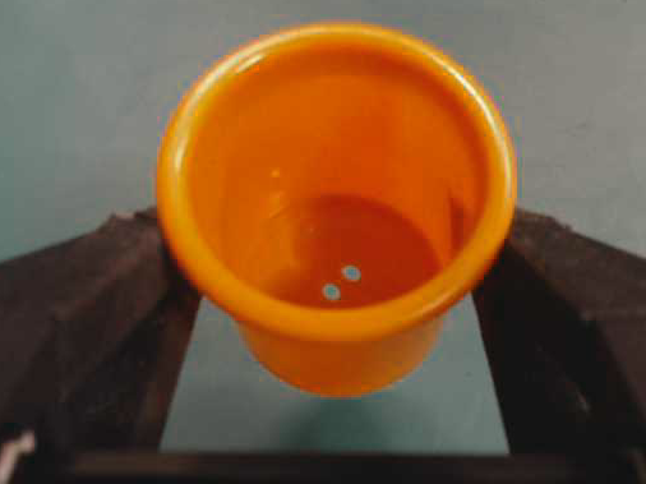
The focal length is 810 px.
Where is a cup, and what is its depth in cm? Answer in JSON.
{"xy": [338, 190], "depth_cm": 15.9}
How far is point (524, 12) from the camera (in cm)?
20.6
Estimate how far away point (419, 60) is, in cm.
13.1
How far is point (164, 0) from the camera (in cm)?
21.0
